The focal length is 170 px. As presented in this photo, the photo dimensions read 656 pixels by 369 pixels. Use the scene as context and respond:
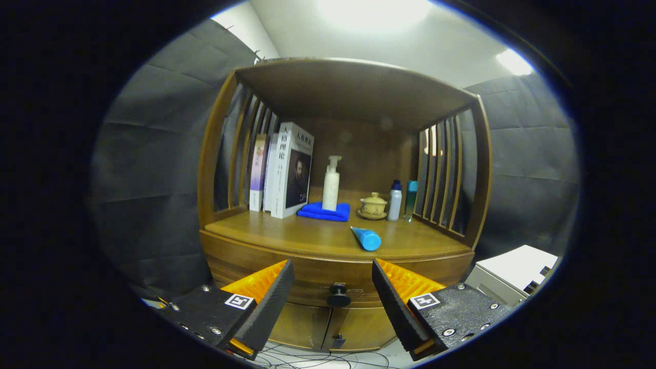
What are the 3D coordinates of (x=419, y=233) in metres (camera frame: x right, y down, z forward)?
(0.209, 0.115, 0.351)

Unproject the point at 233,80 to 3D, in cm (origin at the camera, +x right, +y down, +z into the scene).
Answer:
(-20.5, -26.5, 22.3)

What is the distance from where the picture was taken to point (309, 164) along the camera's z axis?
1.718 feet

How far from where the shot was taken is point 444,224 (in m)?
0.360

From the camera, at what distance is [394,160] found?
0.580m

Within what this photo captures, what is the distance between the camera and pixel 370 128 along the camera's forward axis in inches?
22.47

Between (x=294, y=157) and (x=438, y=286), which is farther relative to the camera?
(x=294, y=157)

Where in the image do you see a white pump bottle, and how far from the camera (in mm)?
(332, 185), 478 mm

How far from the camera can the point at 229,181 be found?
12.97 inches

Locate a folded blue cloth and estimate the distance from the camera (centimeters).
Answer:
(321, 213), 43.2 centimeters

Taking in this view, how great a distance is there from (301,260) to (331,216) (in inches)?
8.29

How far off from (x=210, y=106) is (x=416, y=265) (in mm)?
1187

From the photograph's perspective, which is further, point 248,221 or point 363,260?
point 248,221

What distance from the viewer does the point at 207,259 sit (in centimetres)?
23.3

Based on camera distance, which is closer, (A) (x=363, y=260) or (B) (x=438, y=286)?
(B) (x=438, y=286)

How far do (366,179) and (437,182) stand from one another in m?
0.252

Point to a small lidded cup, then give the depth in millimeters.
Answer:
(372, 204), 456 millimeters

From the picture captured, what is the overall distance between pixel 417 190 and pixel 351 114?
1.226ft

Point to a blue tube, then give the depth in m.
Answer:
(365, 239), 0.249 m

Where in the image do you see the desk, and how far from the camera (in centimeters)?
(287, 237), 27.9 centimeters

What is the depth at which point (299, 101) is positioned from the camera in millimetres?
410

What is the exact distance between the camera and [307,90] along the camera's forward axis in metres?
0.341
